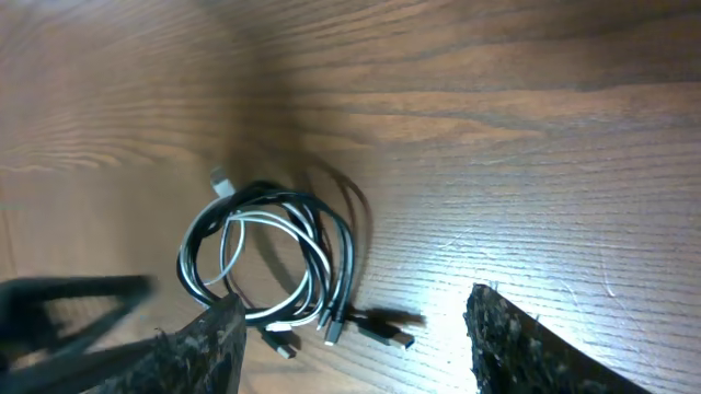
### Is the spot at <268, 230> set back farther from the camera than the spot at <526, 293>? Write 1 for yes and 0 for no.
1

### Please report the distance between the lens and the spot at <584, 197>.
About 17.6 cm.

### Is the spot at <638, 248> nearer the camera than the spot at <287, 344> is? Write 1 for yes and 0 for no.
1

### In this picture, how far from the camera is the spot at <680, 333>?
About 16.3 cm.

### Calculate the distance from the spot at <526, 293> to the spot at <680, 333>.
About 6.4 cm.

### Work out how far the spot at <578, 199> is from the camera's viewpoint.
About 17.8 cm.

### how far the spot at <268, 230> from the spot at <584, 197>
About 22.6 cm.

